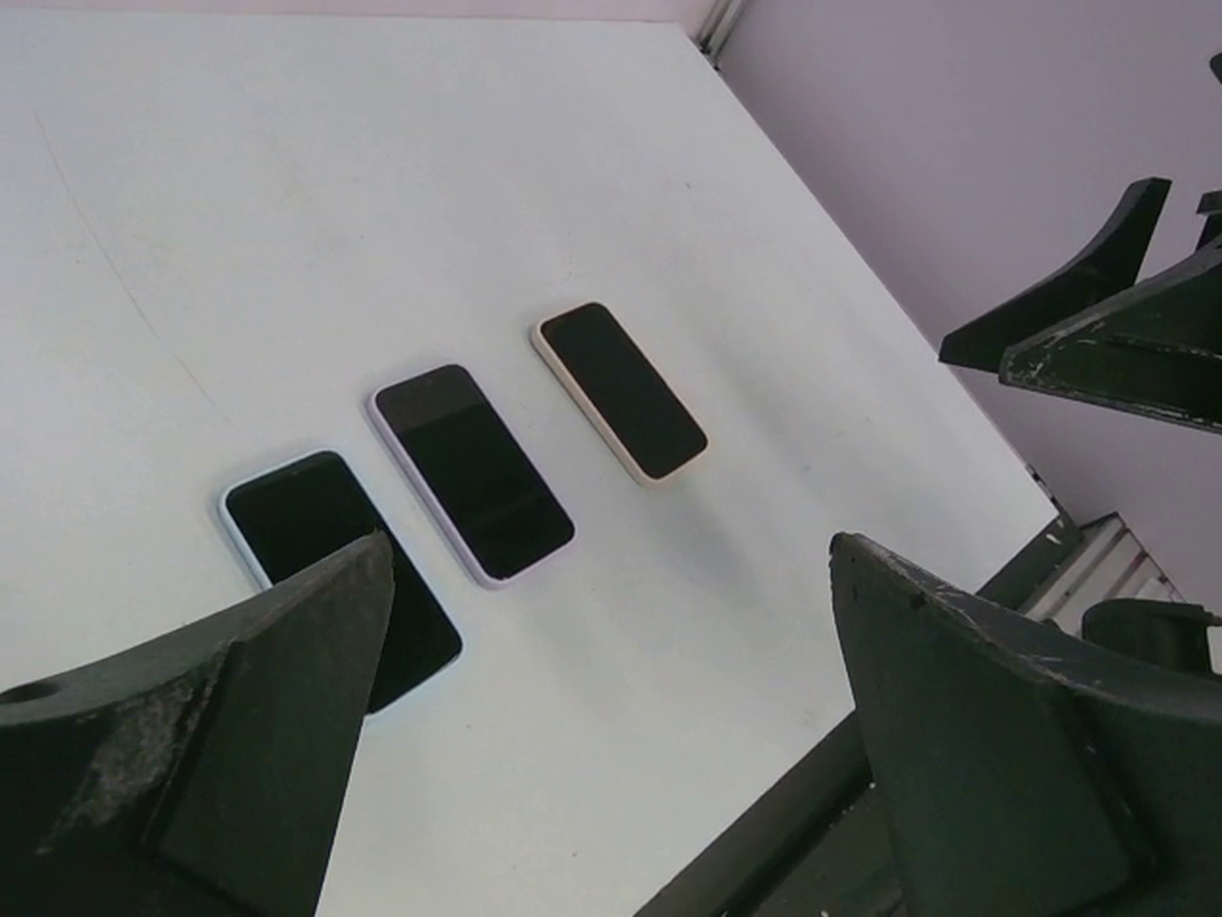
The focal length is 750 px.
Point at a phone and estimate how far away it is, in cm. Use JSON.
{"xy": [493, 505], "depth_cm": 46.6}
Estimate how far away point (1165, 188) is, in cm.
34.6
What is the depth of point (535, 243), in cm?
60.6
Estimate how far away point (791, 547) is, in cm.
56.8
